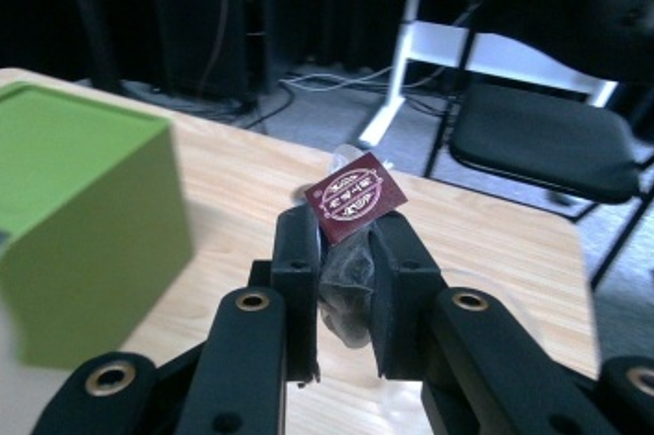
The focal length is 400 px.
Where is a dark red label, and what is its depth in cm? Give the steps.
Location: (356, 197)
Edge pixels: (319, 218), (390, 174)
Size in pixels = √((390 - 319)² + (218 - 174)²) = 84 px
Physical size ≈ 1.9 cm
Distance = focal length · physical size / size in pixels = 400 · 1.9 / 84 = 9.0 cm
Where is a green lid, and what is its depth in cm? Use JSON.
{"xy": [45, 186], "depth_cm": 21.1}
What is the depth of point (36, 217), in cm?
18.8
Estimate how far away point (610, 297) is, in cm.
108.4
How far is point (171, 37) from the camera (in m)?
1.41
